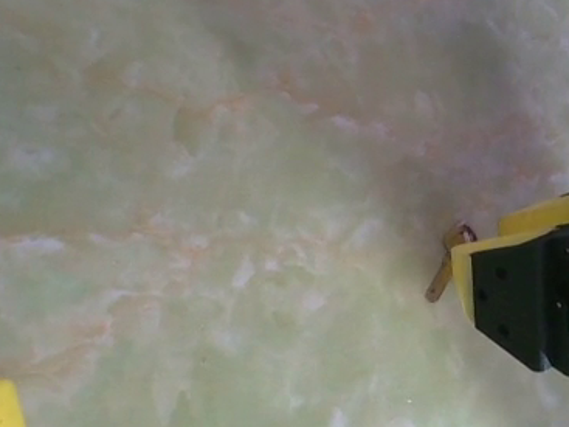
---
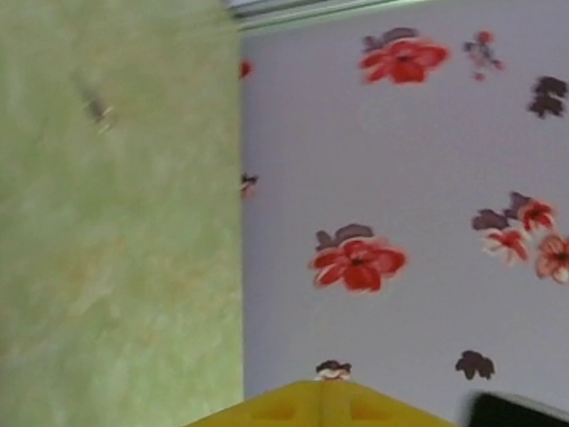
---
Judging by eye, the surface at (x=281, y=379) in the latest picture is 74.5 cm from the camera.
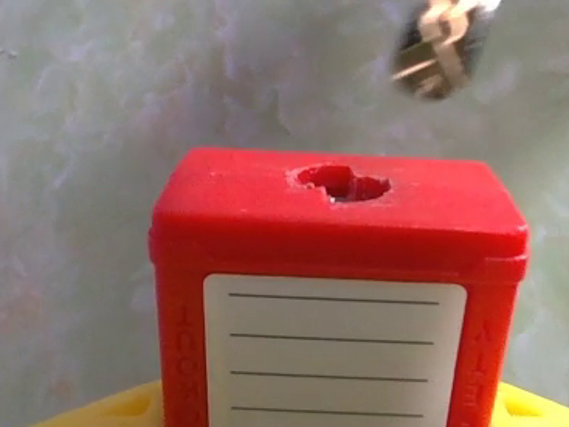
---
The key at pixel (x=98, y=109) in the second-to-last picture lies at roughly 48.8 cm from the camera.
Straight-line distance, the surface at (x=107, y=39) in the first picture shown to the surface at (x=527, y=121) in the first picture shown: 26.8 cm.
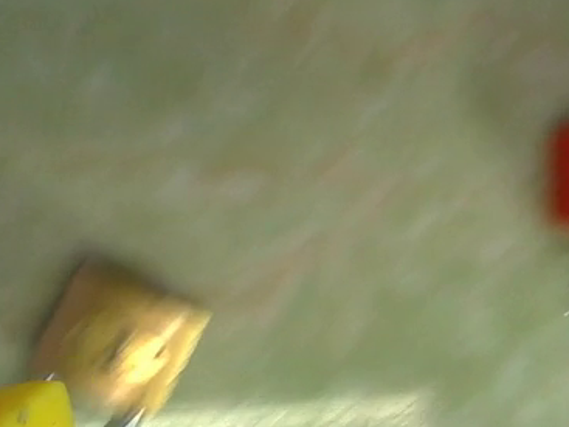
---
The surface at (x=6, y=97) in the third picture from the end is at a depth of 39.1 cm.
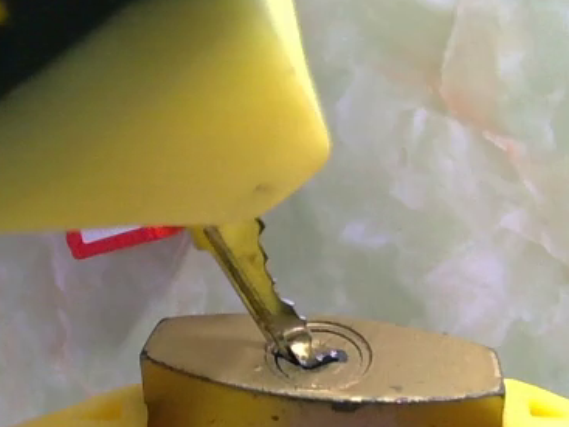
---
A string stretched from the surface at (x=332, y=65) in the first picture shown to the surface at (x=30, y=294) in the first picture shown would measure 17.2 cm.
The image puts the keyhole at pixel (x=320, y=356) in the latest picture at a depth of 7.8 cm.
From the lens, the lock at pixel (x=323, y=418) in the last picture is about 7.1 cm away.
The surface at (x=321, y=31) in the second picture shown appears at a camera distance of 84.4 cm.
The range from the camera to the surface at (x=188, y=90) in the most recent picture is 4.1 cm.
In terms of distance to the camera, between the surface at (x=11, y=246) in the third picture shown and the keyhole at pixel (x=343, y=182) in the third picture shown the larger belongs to the surface at (x=11, y=246) in the third picture shown.
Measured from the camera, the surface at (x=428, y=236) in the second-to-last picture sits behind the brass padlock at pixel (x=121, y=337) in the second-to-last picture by 5.2 cm.
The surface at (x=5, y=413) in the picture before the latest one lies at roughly 7.6 cm from the camera.
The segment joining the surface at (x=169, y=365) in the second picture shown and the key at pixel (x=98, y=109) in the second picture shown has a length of 23.2 cm.
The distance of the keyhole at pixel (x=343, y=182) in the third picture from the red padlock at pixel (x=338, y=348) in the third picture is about 1.9 cm.
